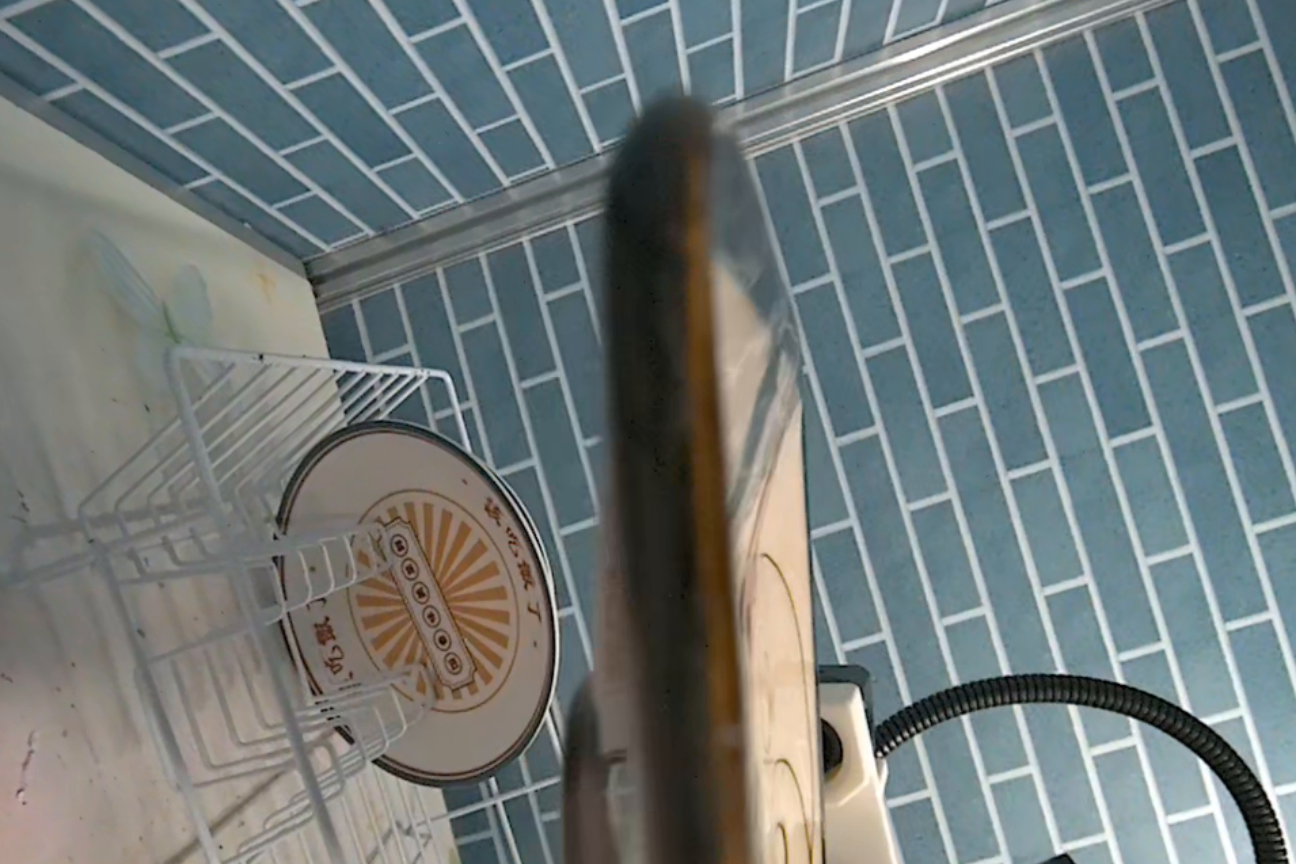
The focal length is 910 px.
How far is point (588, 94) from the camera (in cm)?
66.5
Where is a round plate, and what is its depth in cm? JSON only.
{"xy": [451, 619], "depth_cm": 51.8}
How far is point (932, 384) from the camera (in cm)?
75.0
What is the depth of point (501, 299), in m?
0.786
